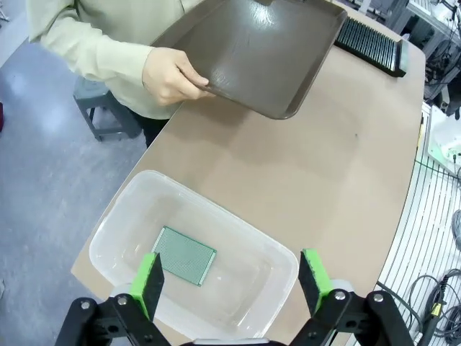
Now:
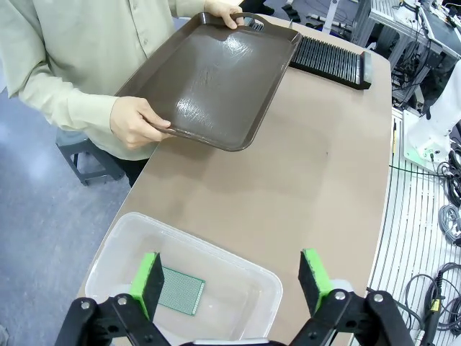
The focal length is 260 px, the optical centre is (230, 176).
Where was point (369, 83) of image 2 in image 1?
[403, 72]
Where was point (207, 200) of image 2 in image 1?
[228, 166]
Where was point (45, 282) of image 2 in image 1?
[47, 236]
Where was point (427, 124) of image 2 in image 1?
[454, 124]
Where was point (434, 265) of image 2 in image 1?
[441, 268]
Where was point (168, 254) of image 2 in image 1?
[183, 218]
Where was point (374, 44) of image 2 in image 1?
[408, 35]
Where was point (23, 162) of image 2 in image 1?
[37, 114]
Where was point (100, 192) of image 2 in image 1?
[113, 149]
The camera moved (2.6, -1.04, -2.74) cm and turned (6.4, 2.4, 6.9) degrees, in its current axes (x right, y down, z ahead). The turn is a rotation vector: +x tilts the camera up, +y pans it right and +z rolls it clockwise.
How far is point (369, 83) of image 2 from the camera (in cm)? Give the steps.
Match in image 1: (403, 72)
Lens distortion: too large to triangulate
Depth ≈ 70.3 cm
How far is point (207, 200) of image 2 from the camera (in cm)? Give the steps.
Match in image 1: (228, 166)
Lens distortion: small
Without the rotation = (228, 166) rotated by (-6.4, -2.4, -6.9) degrees = (218, 196)
Shift in x = 218 - 207 = 11 px
Pixels from centre = 218 - 230 = -12 px
Depth = (focal length * move right - pixels from centre * move ahead) / shift = (260 * 2.6 - (-12) * (-2.74)) / 11 = (676 - 32.88) / 11 = 643.12 / 11 = 58.5 cm
